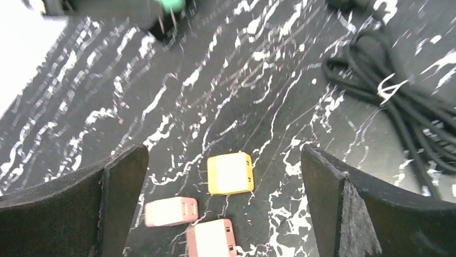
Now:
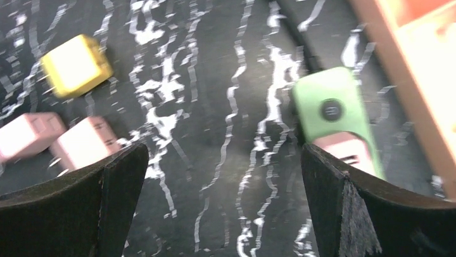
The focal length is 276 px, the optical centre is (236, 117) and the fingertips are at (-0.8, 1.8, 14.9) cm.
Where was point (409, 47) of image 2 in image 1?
out of view
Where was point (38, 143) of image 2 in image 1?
[180, 222]
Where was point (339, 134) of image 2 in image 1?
out of view
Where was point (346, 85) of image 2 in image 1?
out of view
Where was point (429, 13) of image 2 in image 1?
out of view
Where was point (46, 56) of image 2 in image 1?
[212, 158]
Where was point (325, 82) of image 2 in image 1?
out of view
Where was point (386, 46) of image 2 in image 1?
out of view
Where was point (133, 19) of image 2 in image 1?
[287, 152]
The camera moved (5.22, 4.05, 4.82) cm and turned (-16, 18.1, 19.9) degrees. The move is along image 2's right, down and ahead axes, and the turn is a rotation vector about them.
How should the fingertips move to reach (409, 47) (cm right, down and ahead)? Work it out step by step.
In image 1: out of view, so can't triangulate
Depth by eye ≈ 19.3 cm
Right of the camera ≈ 12.3 cm
Down from the camera ≈ -4.9 cm
Offset = (right, down, depth) - fingertips = (12.3, -4.9, 19.3) - (-0.8, 1.8, 14.9) = (13.1, -6.7, 4.4) cm
Between the fingers? no
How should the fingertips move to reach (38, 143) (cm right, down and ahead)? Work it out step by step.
In image 1: (180, 222)
Lens distortion: small
Corrected for the turn = (180, 222) rotated by (16, -18.1, -19.9) degrees = (118, 175)
Disparity in x = 118 - 38 = 80 px
Pixels from centre = 118 - 236 = -118 px
Depth = (focal length × move right - pixels from centre × move ahead) / disparity = (276 × 5.22 - (-118) × 4.82) / 80 = (1440.72 - (-568.76)) / 80 = 2009.48 / 80 = 25.1 cm
Right of the camera ≈ -18.3 cm
Down from the camera ≈ 2.4 cm
Offset = (right, down, depth) - fingertips = (-18.3, 2.4, 25.1) - (-0.8, 1.8, 14.9) = (-17.5, 0.6, 10.2) cm
Between the fingers? no
